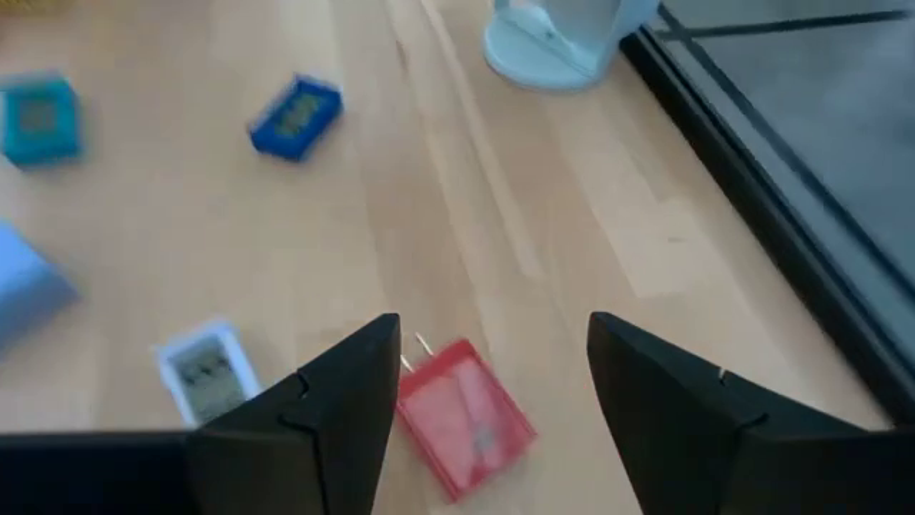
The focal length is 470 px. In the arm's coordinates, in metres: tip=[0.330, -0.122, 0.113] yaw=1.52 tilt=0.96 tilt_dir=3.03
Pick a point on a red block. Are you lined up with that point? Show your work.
Red block: at (461, 415)
Spot straight below the gripper: (460, 438)
Error right in the picture ~ 0.001 m
Error up in the picture ~ 0.009 m
Picture right, in the arm's axes = (cos(yaw), sin(yaw)) = (cos(1.52), sin(1.52)) = (0.051, 0.999)
Picture up, in the arm's axes = (-sin(yaw), cos(yaw)) = (-0.999, 0.051)
Move = error right * picture right + error up * picture up = 0.001 * (0.051, 0.999) + 0.009 * (-0.999, 0.051) = (-0.009, 0.001) m
New position = tip + move = (0.330, -0.122) + (-0.009, 0.001) = (0.321, -0.121) m
Length of the move = sqrt((-0.009)**2 + 0.001**2) = 0.009 m
Lined up (within 0.02 m)? 0.009 < 0.02, so yes
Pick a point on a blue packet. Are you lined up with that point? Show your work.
Blue packet: at (298, 116)
Spot straight below the gripper: (460, 438)
Error right in the picture ~ -0.106 m
Error up in the picture ~ 0.201 m
Picture right, in the arm's axes = (cos(yaw), sin(yaw)) = (cos(1.52), sin(1.52)) = (0.051, 0.999)
Picture up, in the arm's axes = (-sin(yaw), cos(yaw)) = (-0.999, 0.051)
Move = error right * picture right + error up * picture up = -0.106 * (0.051, 0.999) + 0.201 * (-0.999, 0.051) = (-0.206, -0.096) m
New position = tip + move = (0.330, -0.122) + (-0.206, -0.096) = (0.124, -0.218) m
Length of the move = sqrt((-0.206)**2 + (-0.096)**2) = 0.227 m
Lined up (within 0.02 m)? 0.227 >= 0.02, so no
